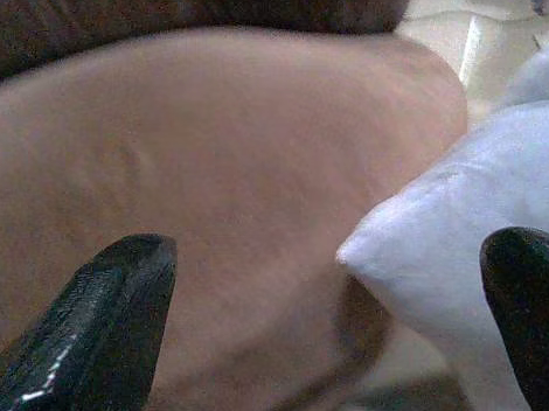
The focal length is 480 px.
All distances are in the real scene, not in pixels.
how far is it point <429, 111> to point <185, 408> approx. 352 mm
Tell me if point <305, 148> is beyond 830 mm from the camera. (yes/no) no
Which has the larger depth value, point <429, 111> or point <103, 322>? point <429, 111>
does the camera sit more than 100 mm from point <185, 408>
(yes/no) yes
What's the camera's distance to point <345, 308>? approx. 363 mm
Distance of point <154, 193> from the lens? approx. 365 mm
What's the camera's distance to point <217, 248>? approx. 340 mm
